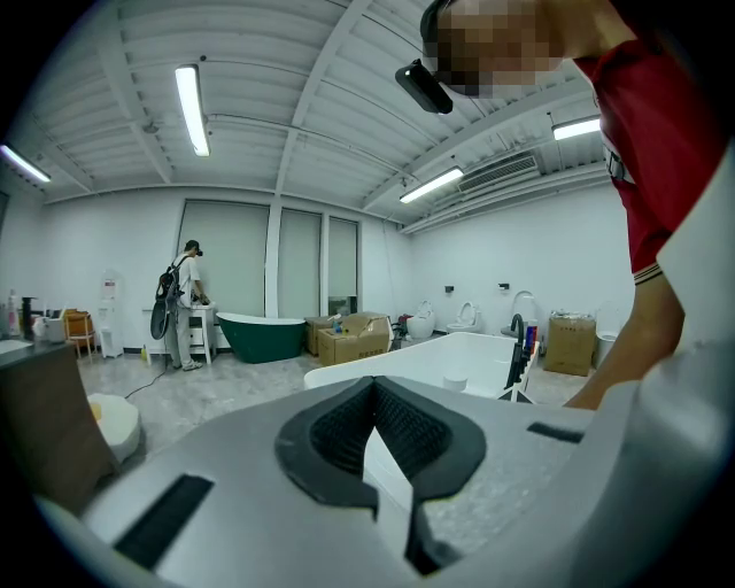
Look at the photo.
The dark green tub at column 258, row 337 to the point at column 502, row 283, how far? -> 4.2 meters
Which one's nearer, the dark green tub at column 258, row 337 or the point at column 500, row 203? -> the dark green tub at column 258, row 337
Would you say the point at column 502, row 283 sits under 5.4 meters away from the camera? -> yes
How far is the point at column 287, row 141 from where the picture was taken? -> 1.7 meters
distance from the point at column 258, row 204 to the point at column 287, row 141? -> 1.6 meters
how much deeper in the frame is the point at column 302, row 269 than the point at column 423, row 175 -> 0.7 meters
